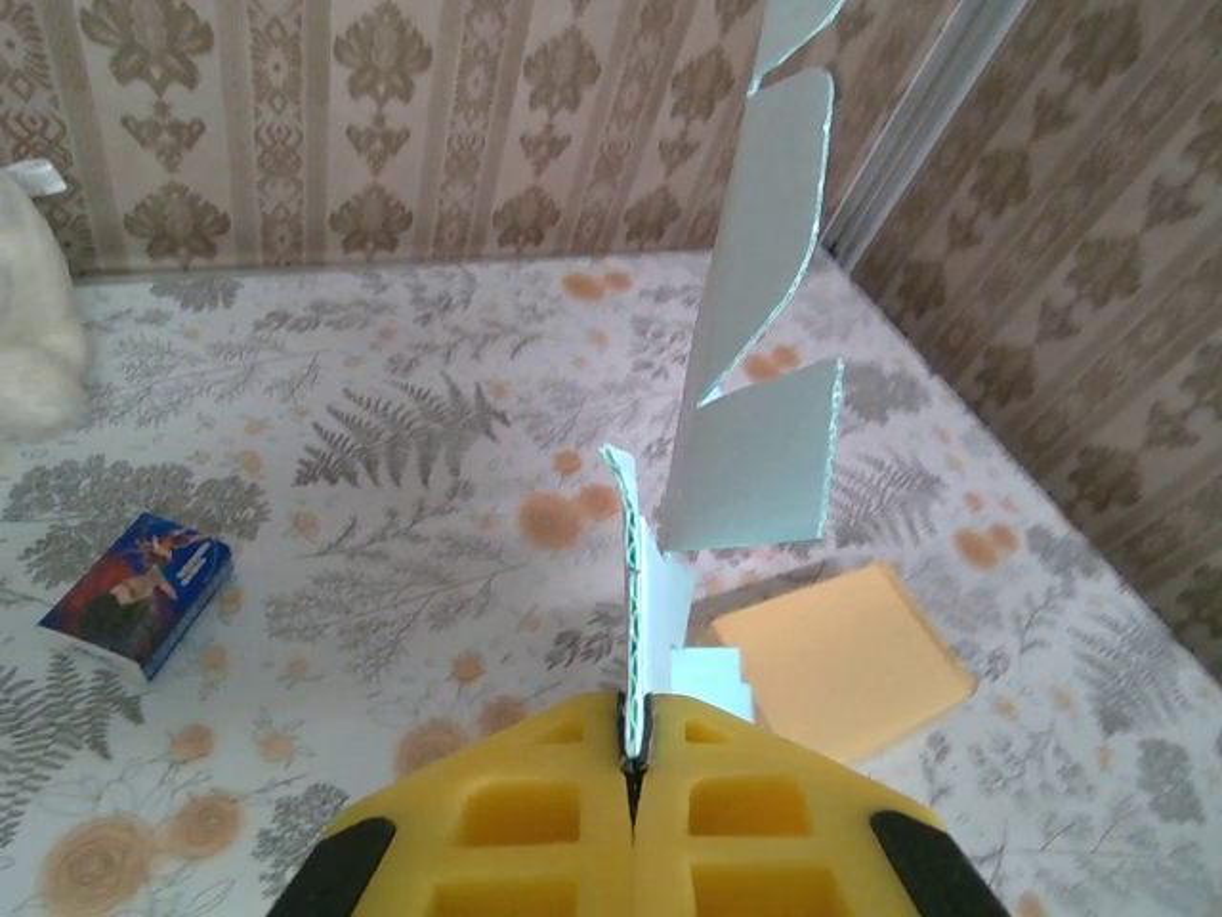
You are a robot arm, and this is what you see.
Compared to 100 mm, is the small blue carton wider?
Answer:
no
Along the viewing direction, how far away is the cream plush toy? Tell me briefly.
Answer:
Roughly 407 mm from the viewpoint.
